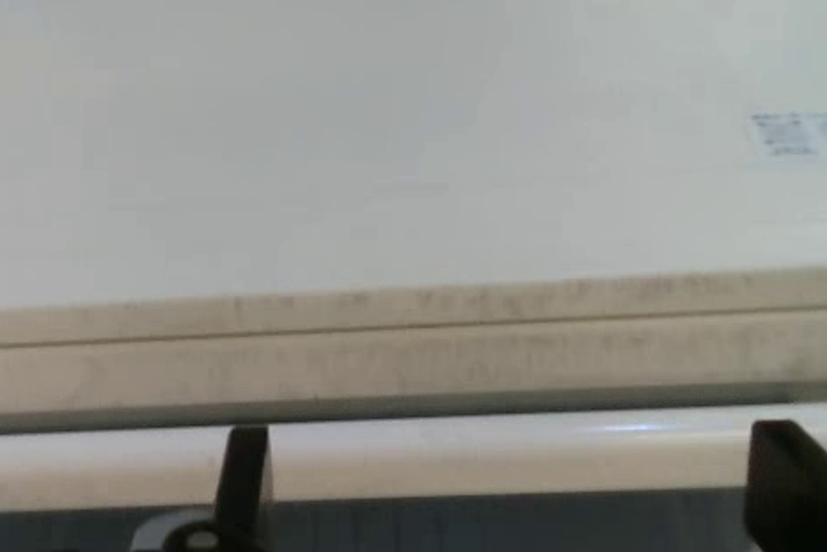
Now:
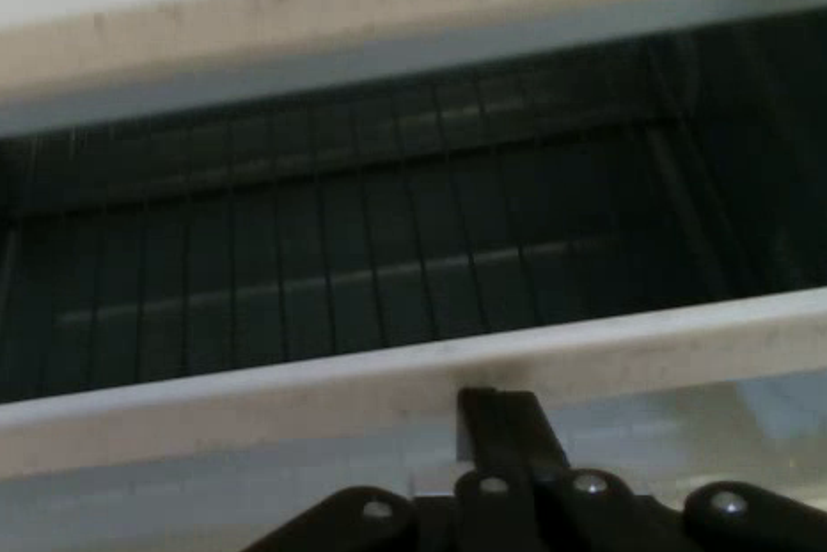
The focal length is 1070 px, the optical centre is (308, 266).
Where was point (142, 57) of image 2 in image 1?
[261, 328]
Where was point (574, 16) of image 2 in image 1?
[548, 333]
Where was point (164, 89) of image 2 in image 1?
[271, 349]
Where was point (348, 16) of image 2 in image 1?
[399, 317]
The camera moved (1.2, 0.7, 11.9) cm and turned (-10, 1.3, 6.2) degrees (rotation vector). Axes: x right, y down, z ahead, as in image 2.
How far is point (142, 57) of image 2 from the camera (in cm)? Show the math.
Match in image 1: (261, 328)
Lens distortion: small
Corrected for the turn = (261, 328) rotated by (10, -1.3, -6.2) degrees = (233, 147)
Disparity in x = 233 - 142 = 91 px
Pixels from centre = 233 - 308 = -75 px
Depth = (focal length · move right - pixels from centre · move ahead) / disparity = (1070 · 1.2 - (-75) · 11.9) / 91 = (1284 - (-892.5)) / 91 = 2176.5 / 91 = 23.9 cm
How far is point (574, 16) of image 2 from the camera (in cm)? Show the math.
Match in image 1: (548, 333)
Lens distortion: small
Corrected for the turn = (548, 333) rotated by (10, -1.3, -6.2) degrees = (520, 121)
Disparity in y = 121 - 16 = 105 px
Pixels from centre = 121 - 266 = -145 px
Depth = (focal length · move down - pixels from centre · move ahead) / disparity = (1070 · 0.7 - (-145) · 11.9) / 105 = (749 - (-1725.5)) / 105 = 2474.5 / 105 = 23.6 cm
